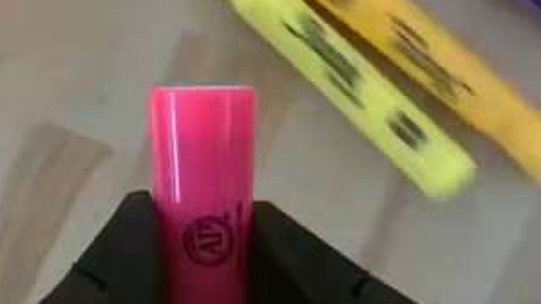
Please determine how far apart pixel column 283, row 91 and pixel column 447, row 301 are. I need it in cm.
Approximately 9.6 cm.
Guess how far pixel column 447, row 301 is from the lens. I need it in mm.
Approximately 228 mm.
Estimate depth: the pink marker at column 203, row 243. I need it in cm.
Approximately 9.2 cm.
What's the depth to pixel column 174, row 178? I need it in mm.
Approximately 92 mm.
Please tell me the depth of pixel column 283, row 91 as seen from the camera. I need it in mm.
Approximately 209 mm.
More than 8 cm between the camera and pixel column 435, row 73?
Yes.
